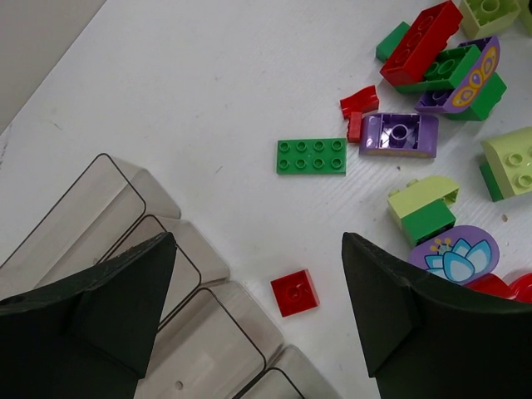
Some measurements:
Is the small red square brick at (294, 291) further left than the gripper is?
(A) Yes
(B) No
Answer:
(B)
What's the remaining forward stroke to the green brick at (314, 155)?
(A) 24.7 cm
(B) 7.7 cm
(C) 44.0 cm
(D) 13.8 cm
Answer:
(D)
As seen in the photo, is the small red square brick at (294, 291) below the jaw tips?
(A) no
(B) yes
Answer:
(B)
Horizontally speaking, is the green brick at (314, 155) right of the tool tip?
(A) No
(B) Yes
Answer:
(B)
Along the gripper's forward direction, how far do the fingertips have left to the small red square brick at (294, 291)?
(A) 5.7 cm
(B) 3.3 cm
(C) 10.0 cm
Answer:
(B)
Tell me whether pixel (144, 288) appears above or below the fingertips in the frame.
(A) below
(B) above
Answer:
(A)
